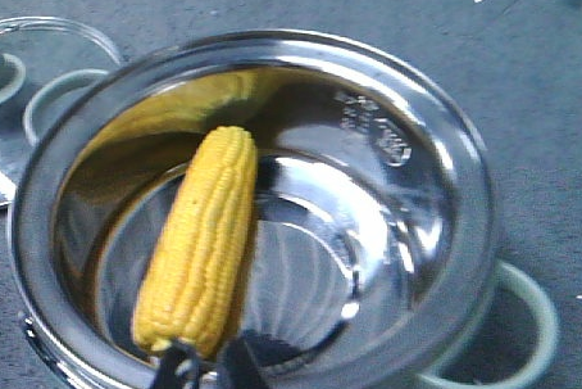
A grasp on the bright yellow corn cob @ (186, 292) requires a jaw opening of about 49 mm.
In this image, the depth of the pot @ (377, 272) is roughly 382 mm.
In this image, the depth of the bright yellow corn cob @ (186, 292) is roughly 326 mm.
